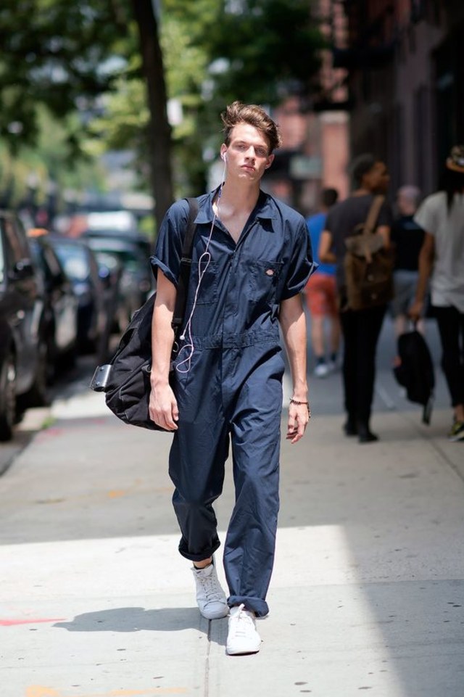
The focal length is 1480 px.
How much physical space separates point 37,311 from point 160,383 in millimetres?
8211

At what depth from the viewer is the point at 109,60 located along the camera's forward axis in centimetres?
2436

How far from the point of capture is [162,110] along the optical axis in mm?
18172

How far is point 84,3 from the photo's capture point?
2366 cm

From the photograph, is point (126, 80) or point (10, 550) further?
point (126, 80)

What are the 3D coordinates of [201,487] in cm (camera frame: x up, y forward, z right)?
(-49, 525, -11)

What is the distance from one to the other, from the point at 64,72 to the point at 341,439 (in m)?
15.1

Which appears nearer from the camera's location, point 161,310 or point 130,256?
point 161,310

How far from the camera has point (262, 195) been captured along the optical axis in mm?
5320

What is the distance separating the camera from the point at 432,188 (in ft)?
72.0

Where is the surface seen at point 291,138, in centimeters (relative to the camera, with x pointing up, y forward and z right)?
(937, 6600, 267)

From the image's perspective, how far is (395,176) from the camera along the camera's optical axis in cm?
2798

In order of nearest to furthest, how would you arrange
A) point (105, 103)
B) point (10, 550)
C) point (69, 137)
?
point (10, 550) → point (69, 137) → point (105, 103)

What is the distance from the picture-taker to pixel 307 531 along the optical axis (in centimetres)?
724

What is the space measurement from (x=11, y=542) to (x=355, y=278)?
3.45 m

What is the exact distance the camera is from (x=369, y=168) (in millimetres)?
10117

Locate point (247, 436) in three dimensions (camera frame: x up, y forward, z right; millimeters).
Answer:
(-303, 5121, 54)

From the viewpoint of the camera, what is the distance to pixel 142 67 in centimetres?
1892

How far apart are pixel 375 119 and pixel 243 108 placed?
87.0 ft

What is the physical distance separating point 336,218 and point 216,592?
5.17 metres

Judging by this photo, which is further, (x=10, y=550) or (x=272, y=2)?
(x=272, y=2)

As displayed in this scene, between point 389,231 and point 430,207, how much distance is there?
2.22ft

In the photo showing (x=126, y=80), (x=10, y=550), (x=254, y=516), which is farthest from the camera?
(x=126, y=80)
